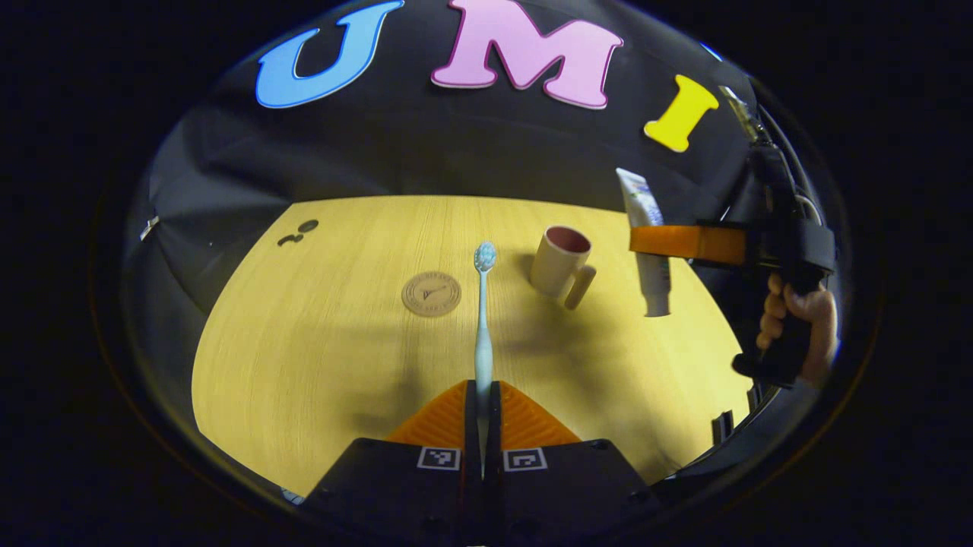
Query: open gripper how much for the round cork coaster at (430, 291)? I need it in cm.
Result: The round cork coaster at (430, 291): about 8.5 centimeters.
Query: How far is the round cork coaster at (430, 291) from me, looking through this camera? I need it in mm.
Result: About 349 millimeters.
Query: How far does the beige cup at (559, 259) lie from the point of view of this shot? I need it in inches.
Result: I'd say 12.4 inches.
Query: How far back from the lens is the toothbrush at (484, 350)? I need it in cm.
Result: 12.8 centimeters, roughly.
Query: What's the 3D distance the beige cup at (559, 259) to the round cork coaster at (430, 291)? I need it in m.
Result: Looks like 0.189 meters.
